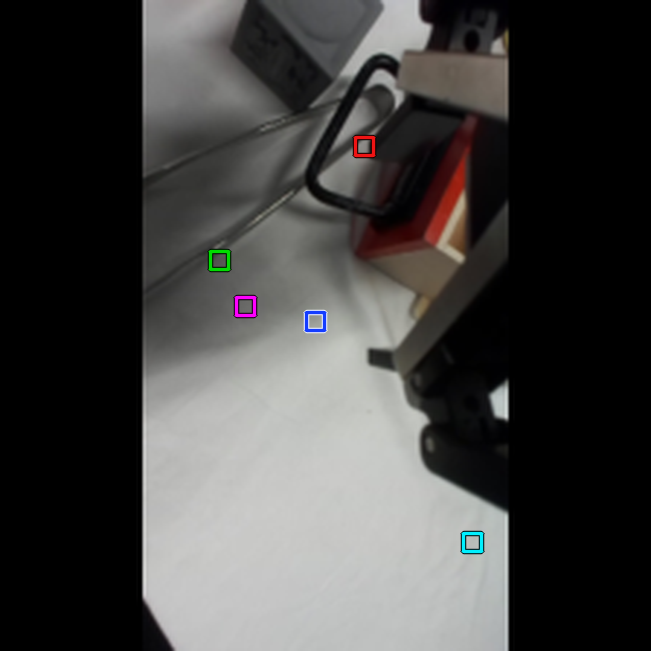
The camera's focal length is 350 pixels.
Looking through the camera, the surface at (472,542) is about 0.372 meters away.
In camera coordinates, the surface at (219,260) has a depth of 0.232 meters.
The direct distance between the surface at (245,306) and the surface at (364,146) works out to 0.150 meters.
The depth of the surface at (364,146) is 0.265 meters.
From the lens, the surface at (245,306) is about 0.243 meters away.
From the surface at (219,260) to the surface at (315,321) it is 0.081 meters.
